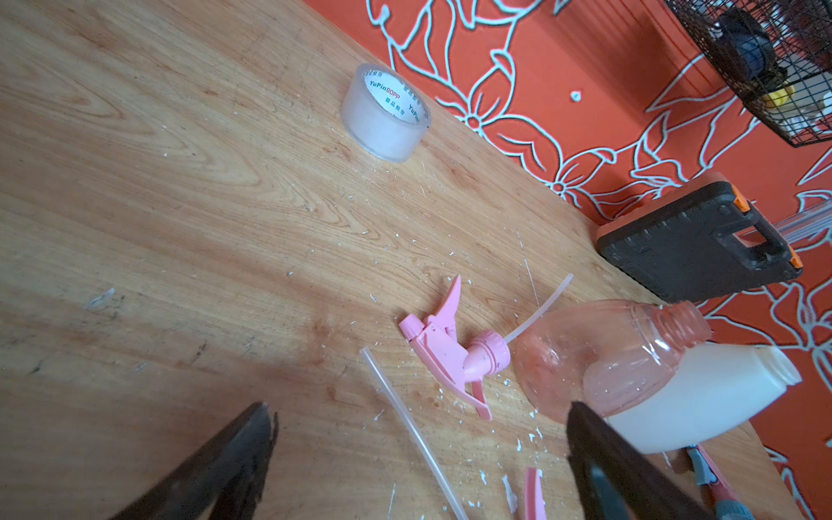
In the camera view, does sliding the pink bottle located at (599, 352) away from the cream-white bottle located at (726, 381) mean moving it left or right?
Left.
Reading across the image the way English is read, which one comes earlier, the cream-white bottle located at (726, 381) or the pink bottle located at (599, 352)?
The pink bottle.
